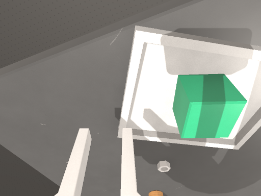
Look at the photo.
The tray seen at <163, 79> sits 15.2 cm from the camera.
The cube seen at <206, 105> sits 11.8 cm from the camera.
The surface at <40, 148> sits 22.4 cm from the camera.
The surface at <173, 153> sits 23.1 cm from the camera.
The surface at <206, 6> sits 11.8 cm from the camera.
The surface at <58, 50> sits 14.8 cm from the camera.
